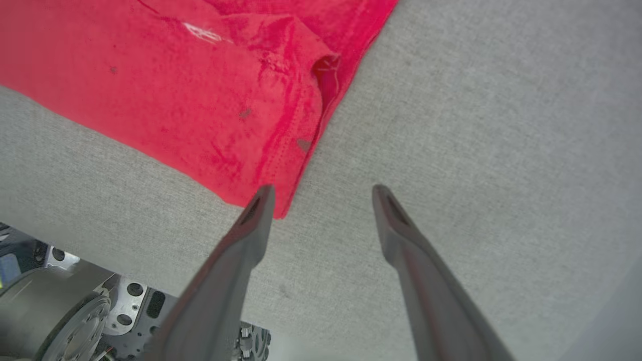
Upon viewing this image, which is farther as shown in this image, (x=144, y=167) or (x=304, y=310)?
(x=304, y=310)

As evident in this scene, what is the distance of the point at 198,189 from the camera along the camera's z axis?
159 mm

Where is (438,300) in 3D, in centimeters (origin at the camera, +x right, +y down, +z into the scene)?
(3.1, 3.2, 6.2)

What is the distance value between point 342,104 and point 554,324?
0.863ft

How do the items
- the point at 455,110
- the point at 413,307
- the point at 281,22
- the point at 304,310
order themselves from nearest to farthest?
1. the point at 413,307
2. the point at 281,22
3. the point at 455,110
4. the point at 304,310

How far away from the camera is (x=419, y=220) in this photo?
0.549ft

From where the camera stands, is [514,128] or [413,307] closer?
[413,307]

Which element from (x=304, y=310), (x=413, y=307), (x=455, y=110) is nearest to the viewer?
(x=413, y=307)

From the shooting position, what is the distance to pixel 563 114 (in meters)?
0.153

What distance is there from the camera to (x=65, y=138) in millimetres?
150

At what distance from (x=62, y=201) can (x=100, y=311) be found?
32.1cm

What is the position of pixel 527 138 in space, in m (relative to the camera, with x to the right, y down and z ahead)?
(0.137, -0.026, 0.156)

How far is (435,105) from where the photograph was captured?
0.147 metres

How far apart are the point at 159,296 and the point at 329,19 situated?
514 millimetres

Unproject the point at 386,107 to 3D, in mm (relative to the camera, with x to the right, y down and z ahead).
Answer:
(41, -42, 146)

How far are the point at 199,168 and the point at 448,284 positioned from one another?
145 millimetres

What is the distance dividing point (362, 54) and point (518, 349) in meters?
0.278

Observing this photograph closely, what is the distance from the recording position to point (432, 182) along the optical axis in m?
0.160

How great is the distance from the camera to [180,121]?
14.6cm

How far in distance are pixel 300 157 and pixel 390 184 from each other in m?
0.061

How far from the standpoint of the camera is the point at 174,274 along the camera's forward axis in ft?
0.614

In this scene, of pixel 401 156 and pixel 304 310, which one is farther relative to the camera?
pixel 304 310

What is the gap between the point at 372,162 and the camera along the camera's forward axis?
0.508 feet
